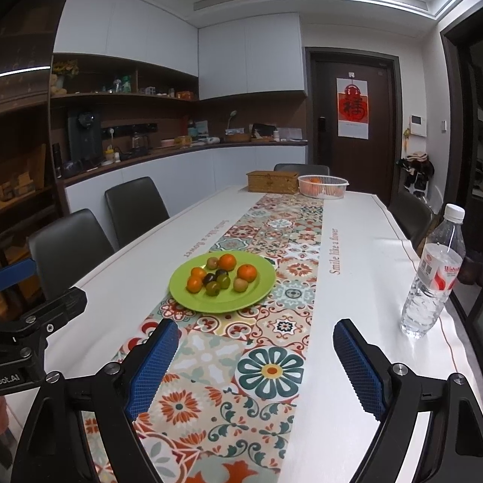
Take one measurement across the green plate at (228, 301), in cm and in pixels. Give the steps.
True size: about 21.7 cm
Edge pixels: (169, 287), (275, 277)
Apparent size = sqrt((275 - 169)^2 + (287 - 277)^2) = 106 px
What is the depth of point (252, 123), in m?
2.103
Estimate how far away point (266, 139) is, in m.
2.003
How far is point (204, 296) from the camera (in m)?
0.436
